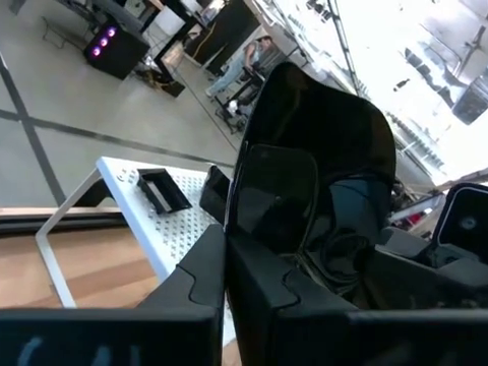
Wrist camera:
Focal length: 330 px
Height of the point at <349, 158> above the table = 34.6 centimeters
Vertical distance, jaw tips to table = 30.1 centimeters
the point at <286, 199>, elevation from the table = 31.8 centimeters
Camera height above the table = 34.7 centimeters
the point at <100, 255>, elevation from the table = 0.0 centimeters
